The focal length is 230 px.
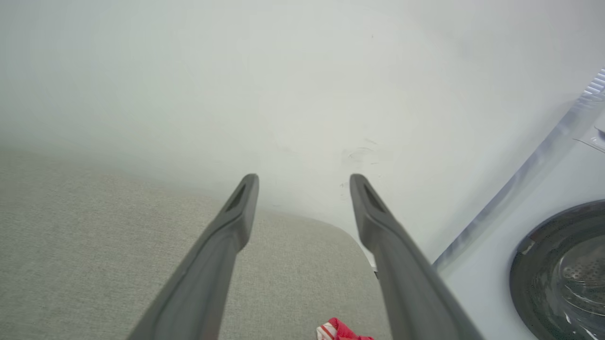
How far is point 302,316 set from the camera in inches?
11.93

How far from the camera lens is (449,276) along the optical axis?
77.5cm

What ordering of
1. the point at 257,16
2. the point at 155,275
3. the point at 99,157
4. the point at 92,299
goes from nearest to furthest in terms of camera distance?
1. the point at 92,299
2. the point at 155,275
3. the point at 257,16
4. the point at 99,157

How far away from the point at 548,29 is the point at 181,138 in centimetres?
90.4

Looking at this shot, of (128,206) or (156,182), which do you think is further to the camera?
(156,182)

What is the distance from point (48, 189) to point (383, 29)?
0.655 metres

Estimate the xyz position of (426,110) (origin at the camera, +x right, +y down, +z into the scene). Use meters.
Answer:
(0.319, -0.148, 0.583)

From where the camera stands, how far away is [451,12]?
473 millimetres

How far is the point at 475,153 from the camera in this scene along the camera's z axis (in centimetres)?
65.8

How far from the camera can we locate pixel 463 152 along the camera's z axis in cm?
65.4

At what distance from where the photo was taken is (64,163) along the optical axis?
15.10 inches

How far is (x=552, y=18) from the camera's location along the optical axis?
0.482 meters

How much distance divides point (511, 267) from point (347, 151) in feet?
1.876

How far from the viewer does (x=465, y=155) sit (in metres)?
0.660

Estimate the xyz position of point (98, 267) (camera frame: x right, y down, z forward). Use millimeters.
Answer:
(-231, 113, 253)

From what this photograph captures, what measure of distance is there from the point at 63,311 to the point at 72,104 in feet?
1.638

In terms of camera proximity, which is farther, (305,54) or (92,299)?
(305,54)
